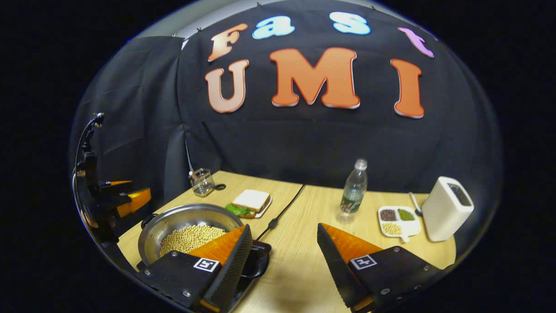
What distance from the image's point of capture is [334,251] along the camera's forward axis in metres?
0.081

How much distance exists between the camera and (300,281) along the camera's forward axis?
0.209 m

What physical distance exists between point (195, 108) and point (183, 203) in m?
0.594

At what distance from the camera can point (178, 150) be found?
2.579 feet

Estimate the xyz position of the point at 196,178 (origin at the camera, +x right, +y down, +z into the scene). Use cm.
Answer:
(-35.2, 9.7, 58.3)

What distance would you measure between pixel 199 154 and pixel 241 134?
0.392 meters

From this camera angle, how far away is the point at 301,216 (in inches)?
17.23

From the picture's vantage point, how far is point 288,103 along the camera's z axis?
576 millimetres

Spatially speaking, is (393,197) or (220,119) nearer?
(393,197)

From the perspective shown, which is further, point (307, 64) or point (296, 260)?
point (307, 64)

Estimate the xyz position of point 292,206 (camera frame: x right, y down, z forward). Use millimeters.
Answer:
(50, 194, 496)

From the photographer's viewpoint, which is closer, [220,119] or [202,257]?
[202,257]

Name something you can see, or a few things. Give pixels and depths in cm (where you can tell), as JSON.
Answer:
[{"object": "steel pot", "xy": [181, 224]}, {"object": "plate", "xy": [260, 213], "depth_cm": 45.0}, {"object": "wooden table", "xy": [309, 214], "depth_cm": 44.5}, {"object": "clear water bottle", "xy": [353, 192]}, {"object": "dark induction cooktop", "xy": [259, 247]}, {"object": "white boxy container", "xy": [446, 208]}]

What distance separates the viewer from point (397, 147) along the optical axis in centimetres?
46.4

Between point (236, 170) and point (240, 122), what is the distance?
0.311 metres

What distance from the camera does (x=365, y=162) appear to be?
30.8 cm

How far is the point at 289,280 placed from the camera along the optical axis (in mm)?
213

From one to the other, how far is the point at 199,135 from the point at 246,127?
355 mm
